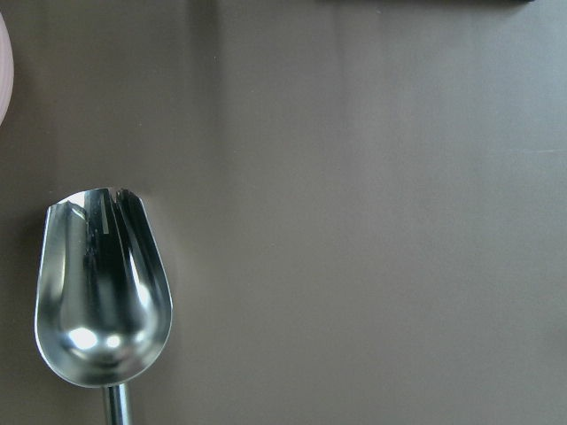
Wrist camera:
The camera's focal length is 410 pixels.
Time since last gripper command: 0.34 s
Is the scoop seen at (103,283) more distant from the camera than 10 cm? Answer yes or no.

Yes

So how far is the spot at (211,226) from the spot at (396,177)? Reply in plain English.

About 16.9 cm apart.

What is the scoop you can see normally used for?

It is normally used for scooping up loose things such as ice, grains or flour.

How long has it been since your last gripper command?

It has been 0.34 s since my last gripper command.

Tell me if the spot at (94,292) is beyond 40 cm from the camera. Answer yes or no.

No

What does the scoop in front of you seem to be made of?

It seems to be made of shiny metal, probably stainless steel.

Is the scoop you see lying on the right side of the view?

No, the scoop is on the left side of the view.

